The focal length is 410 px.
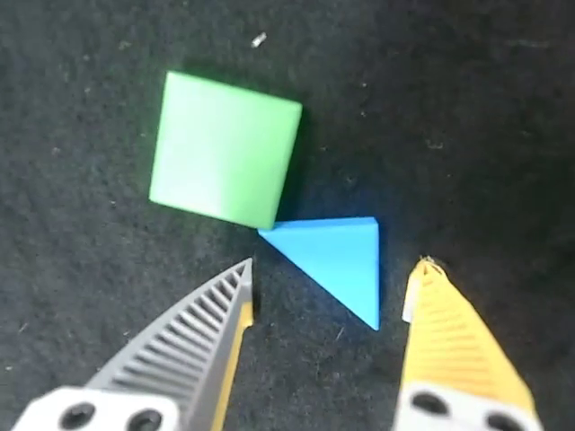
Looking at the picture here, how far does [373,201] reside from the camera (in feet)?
0.388

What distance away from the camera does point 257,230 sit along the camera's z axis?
0.404 feet

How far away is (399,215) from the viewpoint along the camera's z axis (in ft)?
0.391

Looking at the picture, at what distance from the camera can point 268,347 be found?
13.8 centimetres

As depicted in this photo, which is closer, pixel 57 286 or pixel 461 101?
pixel 461 101

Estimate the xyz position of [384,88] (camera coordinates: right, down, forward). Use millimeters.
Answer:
(28, -33, 109)

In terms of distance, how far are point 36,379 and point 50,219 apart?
0.213 ft

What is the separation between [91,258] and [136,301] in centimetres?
2.0

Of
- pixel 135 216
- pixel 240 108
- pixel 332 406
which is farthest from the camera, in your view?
pixel 332 406

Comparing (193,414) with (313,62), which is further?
(313,62)

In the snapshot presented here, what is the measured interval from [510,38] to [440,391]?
0.087m

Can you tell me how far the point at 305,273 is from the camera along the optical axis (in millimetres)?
126

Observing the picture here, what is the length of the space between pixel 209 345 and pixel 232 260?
39 millimetres

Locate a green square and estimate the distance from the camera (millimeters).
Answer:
(225, 148), 105 millimeters

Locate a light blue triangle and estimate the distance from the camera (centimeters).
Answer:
(337, 256), 11.5 centimeters

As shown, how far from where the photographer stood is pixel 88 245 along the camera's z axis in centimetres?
12.8

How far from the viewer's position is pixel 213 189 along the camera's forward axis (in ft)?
0.360

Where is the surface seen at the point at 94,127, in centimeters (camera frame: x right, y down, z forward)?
(-5.2, -2.4, 11.6)

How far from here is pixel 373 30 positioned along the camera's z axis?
105 mm
